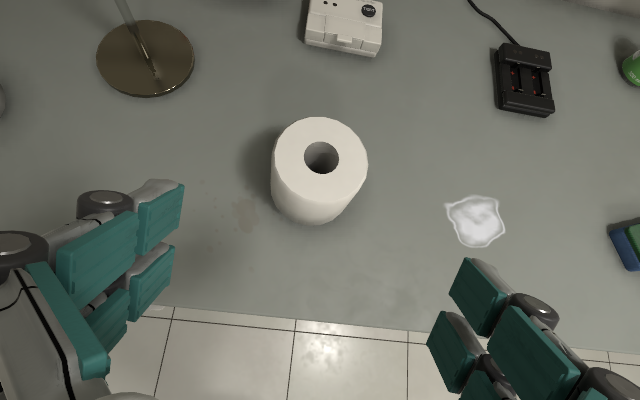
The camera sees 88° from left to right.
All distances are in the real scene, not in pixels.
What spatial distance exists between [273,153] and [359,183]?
0.10 metres

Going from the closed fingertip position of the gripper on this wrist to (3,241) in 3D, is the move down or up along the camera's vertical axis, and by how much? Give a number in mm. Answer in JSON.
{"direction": "up", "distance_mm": 22}

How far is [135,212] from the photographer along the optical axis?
0.11m

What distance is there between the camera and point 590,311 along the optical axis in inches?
18.58

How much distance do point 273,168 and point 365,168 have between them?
0.10 metres

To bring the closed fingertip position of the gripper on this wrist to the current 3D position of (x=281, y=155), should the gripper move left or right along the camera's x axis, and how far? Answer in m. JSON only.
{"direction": "left", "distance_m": 0.040}

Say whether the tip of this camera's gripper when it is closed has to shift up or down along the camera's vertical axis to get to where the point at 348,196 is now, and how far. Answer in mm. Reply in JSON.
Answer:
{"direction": "up", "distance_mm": 34}

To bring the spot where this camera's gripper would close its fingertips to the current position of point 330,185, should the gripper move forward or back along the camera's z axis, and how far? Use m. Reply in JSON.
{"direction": "forward", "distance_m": 0.215}

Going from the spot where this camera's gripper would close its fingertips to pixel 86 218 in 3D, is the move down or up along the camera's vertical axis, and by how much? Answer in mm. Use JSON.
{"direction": "up", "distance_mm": 25}

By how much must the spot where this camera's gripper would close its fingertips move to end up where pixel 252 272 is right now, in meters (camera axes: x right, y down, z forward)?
(-0.082, 0.060, 0.271)

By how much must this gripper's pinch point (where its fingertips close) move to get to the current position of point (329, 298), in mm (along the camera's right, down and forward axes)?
(14, 94, 276)

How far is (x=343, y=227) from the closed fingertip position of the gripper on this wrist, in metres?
0.31

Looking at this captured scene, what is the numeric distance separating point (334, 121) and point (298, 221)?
135 millimetres

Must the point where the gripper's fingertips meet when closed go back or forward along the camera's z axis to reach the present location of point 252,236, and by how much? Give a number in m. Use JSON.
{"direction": "forward", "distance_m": 0.285}

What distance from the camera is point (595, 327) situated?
0.47m

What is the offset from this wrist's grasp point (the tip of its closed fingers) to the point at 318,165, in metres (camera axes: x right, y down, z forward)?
(0.000, -0.076, 0.290)

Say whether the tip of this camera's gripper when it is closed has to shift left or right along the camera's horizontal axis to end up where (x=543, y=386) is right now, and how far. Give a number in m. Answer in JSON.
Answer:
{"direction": "right", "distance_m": 0.063}

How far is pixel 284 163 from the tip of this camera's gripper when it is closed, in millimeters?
229

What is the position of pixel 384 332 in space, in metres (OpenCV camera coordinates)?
(0.252, 0.518, 1.300)

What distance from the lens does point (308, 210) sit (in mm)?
379
